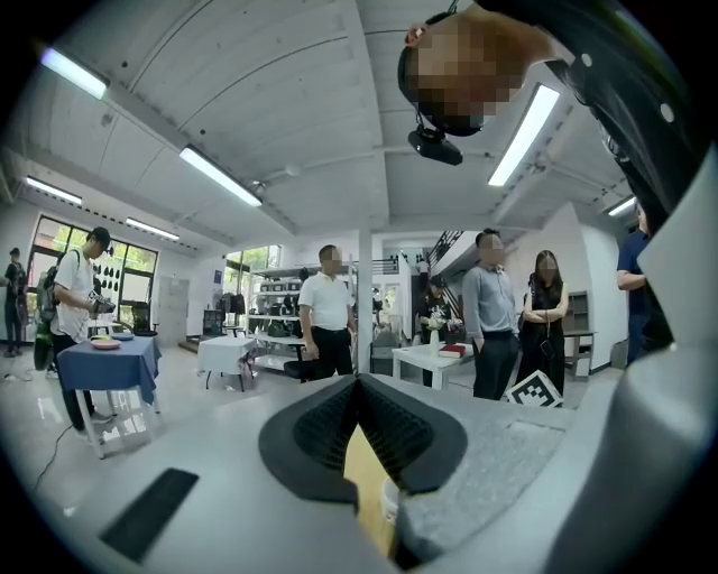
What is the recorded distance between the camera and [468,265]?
203.08 inches

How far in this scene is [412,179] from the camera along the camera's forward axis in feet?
6.771

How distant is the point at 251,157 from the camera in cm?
154.4

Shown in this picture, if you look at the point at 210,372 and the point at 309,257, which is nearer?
the point at 210,372

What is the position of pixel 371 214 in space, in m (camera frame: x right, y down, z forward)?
(0.225, -1.370, 3.017)

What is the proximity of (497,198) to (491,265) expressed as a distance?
208.9 centimetres

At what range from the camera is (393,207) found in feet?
9.097

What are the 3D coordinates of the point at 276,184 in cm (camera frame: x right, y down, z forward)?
(-121.1, -150.8, 209.8)

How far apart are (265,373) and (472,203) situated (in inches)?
185.89

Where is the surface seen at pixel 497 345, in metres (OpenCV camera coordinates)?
(0.947, 0.401, 0.945)

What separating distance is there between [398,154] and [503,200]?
1943 millimetres

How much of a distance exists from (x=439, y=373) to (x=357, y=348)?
6.491ft

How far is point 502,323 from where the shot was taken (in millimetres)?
966

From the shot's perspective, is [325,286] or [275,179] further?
[275,179]

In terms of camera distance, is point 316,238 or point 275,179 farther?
point 316,238

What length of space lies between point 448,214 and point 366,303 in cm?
224.9

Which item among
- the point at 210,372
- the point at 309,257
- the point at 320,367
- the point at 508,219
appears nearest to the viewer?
the point at 320,367

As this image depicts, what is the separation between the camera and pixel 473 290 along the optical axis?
107.6 cm

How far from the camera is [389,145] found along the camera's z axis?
1528 mm

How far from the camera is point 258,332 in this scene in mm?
3087

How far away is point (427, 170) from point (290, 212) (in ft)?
7.897

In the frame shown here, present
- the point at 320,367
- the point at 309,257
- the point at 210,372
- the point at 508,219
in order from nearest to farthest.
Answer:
the point at 320,367
the point at 210,372
the point at 508,219
the point at 309,257

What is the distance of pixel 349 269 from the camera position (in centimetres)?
251.0
